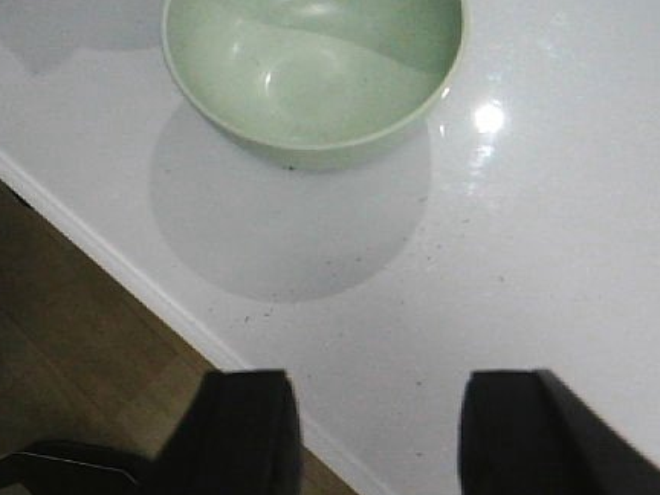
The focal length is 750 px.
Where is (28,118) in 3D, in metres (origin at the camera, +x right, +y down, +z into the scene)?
(-0.149, -0.064, 0.380)

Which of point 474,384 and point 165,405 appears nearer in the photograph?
point 474,384

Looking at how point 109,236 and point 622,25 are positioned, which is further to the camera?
point 622,25

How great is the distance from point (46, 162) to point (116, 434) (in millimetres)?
800

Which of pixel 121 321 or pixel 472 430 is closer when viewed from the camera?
pixel 472 430

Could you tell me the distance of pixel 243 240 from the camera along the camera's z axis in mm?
351

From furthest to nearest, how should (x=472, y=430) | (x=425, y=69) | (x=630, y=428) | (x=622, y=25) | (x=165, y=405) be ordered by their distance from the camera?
(x=165, y=405), (x=622, y=25), (x=425, y=69), (x=630, y=428), (x=472, y=430)

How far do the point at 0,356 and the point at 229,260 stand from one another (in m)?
0.920

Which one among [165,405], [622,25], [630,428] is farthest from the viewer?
[165,405]

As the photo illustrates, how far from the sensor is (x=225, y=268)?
346mm

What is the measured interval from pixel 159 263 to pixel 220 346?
4.9 centimetres

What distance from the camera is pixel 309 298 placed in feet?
1.113

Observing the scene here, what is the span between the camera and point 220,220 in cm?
35.5

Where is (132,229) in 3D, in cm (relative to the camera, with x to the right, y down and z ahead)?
(-9.2, -0.8, 35.5)

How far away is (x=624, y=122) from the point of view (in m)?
0.368

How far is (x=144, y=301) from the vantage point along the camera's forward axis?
13.55 inches

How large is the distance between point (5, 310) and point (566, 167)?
3.340ft

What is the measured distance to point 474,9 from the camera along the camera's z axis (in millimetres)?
396

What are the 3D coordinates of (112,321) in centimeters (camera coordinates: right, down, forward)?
(-32.6, 11.1, 115.4)

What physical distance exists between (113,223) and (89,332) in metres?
0.845

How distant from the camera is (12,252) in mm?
1204

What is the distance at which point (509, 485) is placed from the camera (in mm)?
86

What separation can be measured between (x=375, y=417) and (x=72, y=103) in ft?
0.708
